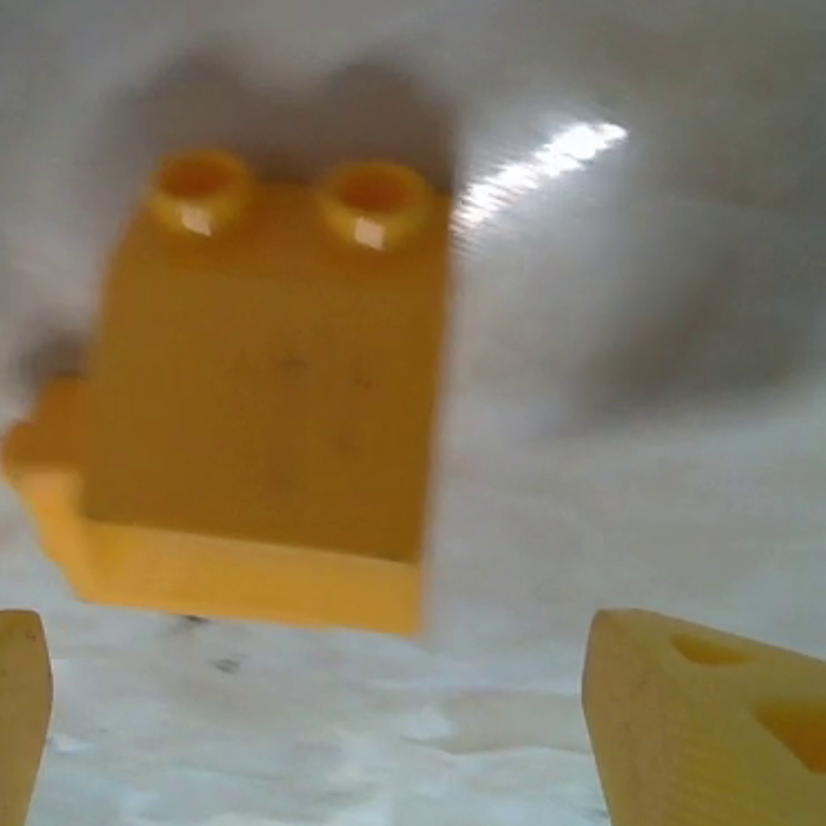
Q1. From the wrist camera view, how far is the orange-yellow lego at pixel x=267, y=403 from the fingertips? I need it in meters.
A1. 0.034

